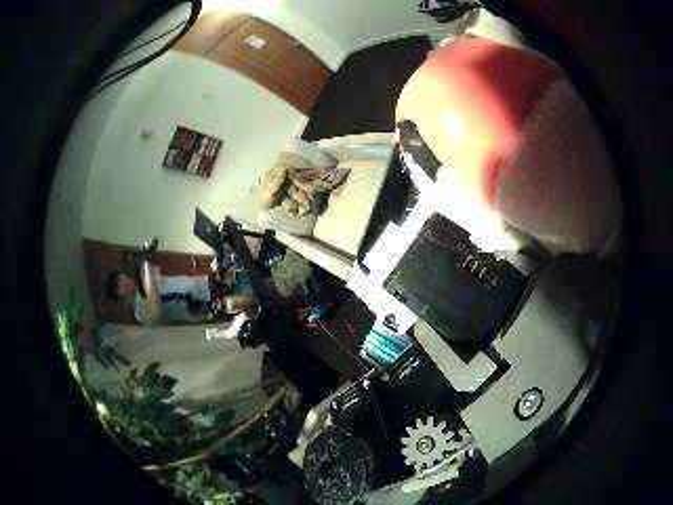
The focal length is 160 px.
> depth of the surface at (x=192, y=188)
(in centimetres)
149.8 centimetres
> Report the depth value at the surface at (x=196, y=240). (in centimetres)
173.7 centimetres
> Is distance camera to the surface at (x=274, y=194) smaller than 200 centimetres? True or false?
true
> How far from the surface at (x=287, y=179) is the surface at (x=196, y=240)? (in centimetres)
181.9 centimetres
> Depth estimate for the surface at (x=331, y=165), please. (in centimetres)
106.5 centimetres
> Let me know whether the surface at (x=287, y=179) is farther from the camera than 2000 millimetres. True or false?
false
